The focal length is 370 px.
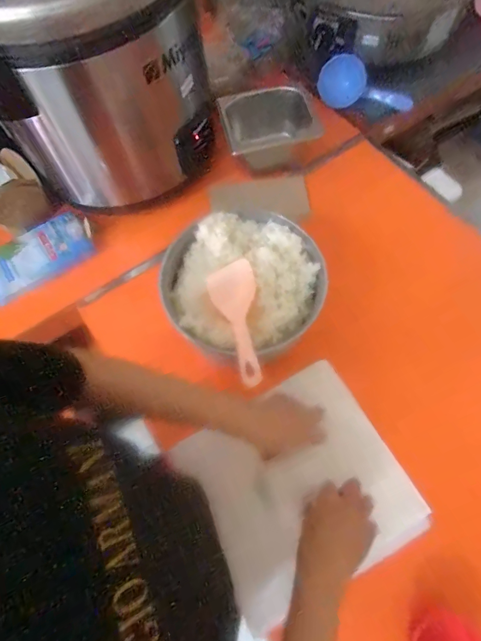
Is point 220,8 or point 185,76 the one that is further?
point 220,8

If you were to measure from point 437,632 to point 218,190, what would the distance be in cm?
77.2

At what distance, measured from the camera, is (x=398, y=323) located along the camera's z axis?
0.792 meters

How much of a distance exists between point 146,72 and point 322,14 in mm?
473

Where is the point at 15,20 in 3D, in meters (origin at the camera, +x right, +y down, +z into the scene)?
(-0.262, -0.350, 0.427)

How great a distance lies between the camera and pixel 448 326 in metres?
0.754

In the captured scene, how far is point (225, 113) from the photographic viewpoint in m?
0.719

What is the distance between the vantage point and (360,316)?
2.658ft

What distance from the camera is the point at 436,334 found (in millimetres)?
764

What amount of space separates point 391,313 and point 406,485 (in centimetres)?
39.4

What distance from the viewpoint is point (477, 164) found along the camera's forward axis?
69.79 inches

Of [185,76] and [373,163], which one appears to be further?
[373,163]

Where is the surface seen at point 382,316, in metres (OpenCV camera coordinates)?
(0.310, -0.009, 0.801)

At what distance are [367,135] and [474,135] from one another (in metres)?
1.207

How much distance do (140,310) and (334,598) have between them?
0.522 meters

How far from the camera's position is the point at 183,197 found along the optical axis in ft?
2.390

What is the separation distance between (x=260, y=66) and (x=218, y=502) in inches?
35.07

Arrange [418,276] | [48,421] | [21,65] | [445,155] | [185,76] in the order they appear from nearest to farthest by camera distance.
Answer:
[48,421] < [21,65] < [185,76] < [418,276] < [445,155]

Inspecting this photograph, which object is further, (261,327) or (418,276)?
(418,276)

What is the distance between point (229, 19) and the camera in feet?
2.674

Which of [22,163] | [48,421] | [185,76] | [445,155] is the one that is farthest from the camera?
[445,155]

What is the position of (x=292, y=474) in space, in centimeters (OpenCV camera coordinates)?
(7.9, 23.3, 55.5)

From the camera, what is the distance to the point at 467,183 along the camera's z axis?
1.825m
